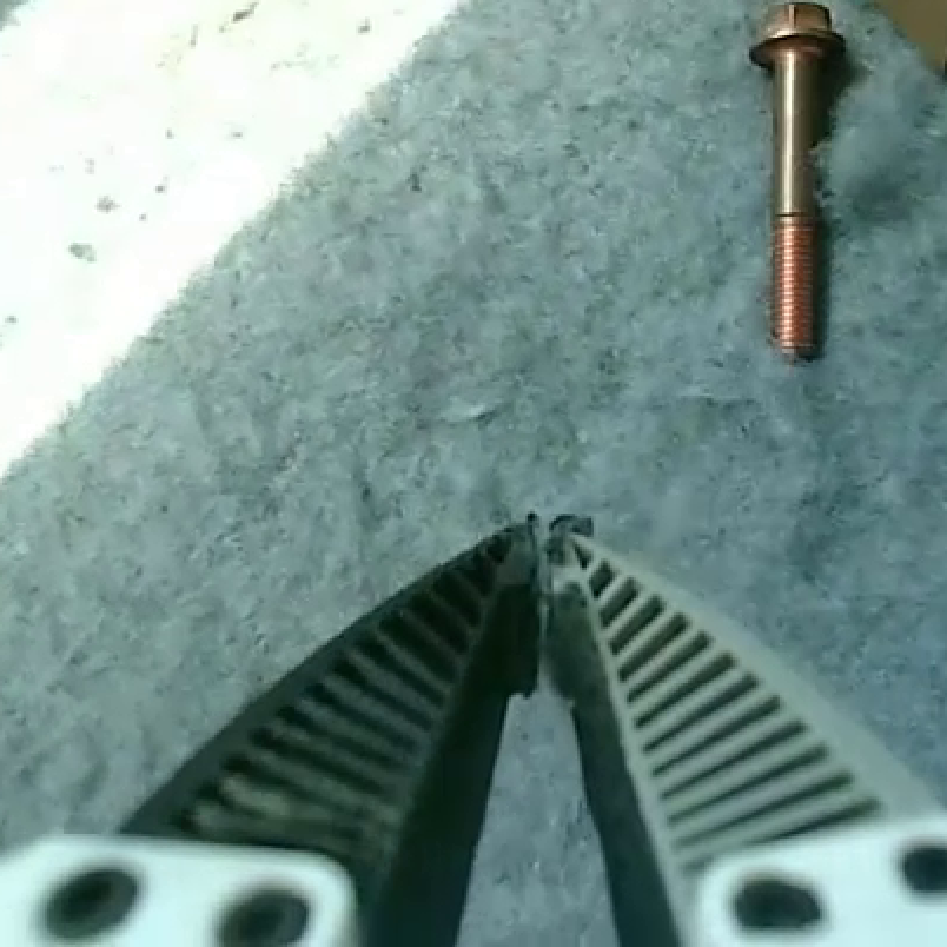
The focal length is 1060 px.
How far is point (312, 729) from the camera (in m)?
0.09
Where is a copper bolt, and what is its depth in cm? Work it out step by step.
Pixel: (797, 41)
Edges: (770, 333), (801, 2)
Size in pixels = sqrt((801 - 770)^2 + (333 - 2)^2) = 332 px
True size ≈ 7.0 cm
Distance from the camera = focal length * true size / size in pixels = 1060 * 7.0 / 332 = 22.3 cm
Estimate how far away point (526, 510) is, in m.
0.23
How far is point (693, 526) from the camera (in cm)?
22.7
